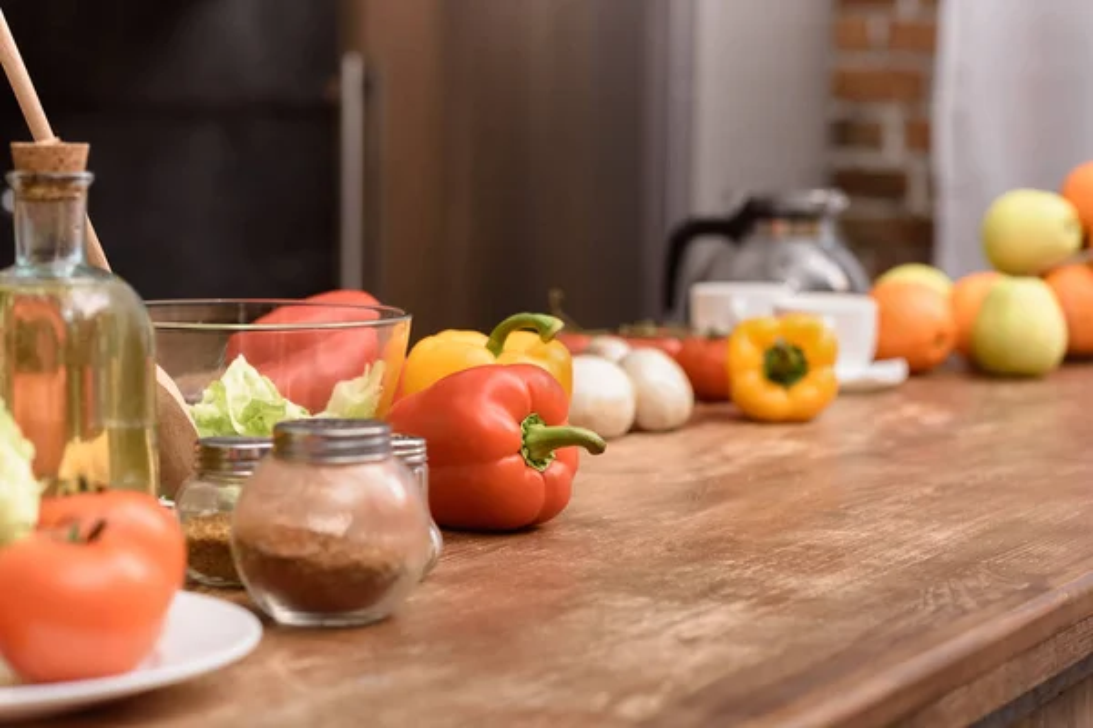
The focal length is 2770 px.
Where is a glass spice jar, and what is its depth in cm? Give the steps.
Pixel: (330, 525)
Edge pixels: (319, 625), (343, 419)
Size in the image = sqrt((343 - 319)^2 + (625 - 419)^2) = 207 px
Real size: about 9.9 cm
Distance = focal length * real size / size in the image = 2770 * 9.9 / 207 = 132.5 cm
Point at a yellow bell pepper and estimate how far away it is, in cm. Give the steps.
Pixel: (490, 352)
Edge pixels: (407, 363), (561, 343)
Size in the image = sqrt((561 - 407)^2 + (363 - 343)^2) = 155 px
Real size: about 9.9 cm
Distance = focal length * real size / size in the image = 2770 * 9.9 / 155 = 176.9 cm
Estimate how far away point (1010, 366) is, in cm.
252.9
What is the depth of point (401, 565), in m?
1.34
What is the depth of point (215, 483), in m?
1.41
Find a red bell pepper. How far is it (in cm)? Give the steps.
Pixel: (496, 446)
Edge pixels: (399, 401), (571, 483)
Size in the image = sqrt((571 - 399)^2 + (483 - 401)^2) = 191 px
Real size: about 10.9 cm
Distance = focal length * real size / size in the image = 2770 * 10.9 / 191 = 158.1 cm
